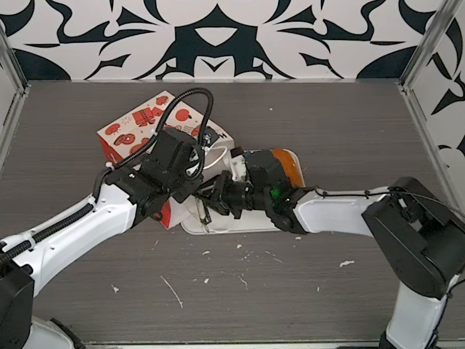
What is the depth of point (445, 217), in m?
0.521
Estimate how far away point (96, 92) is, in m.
1.249
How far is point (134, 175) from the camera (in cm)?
61.7
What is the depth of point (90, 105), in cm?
124.8
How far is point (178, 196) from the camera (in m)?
0.775
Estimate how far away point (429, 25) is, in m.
1.125
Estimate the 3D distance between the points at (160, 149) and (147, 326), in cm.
39.5
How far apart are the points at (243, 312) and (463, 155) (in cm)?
67.7
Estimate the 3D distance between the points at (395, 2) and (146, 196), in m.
0.879
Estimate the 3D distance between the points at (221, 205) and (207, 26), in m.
0.517
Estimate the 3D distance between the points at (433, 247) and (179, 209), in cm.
54.9
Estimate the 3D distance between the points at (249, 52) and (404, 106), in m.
0.488
